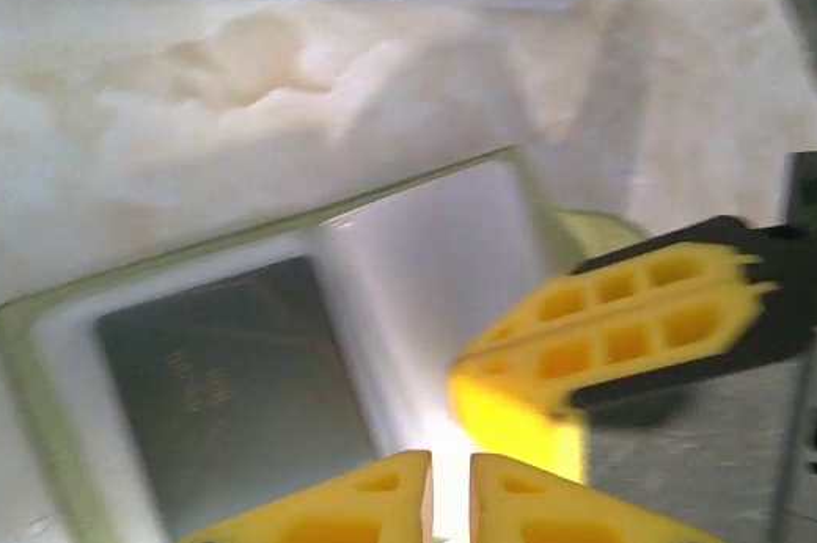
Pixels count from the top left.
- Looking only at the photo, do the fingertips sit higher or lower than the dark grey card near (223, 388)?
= lower
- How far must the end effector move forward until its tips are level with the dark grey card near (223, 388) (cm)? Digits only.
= 5.7
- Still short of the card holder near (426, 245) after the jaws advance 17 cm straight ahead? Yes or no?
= no
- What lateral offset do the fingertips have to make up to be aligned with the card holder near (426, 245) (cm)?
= 0.8 left
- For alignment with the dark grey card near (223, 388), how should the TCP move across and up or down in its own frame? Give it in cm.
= 5.8 left, 2.7 down
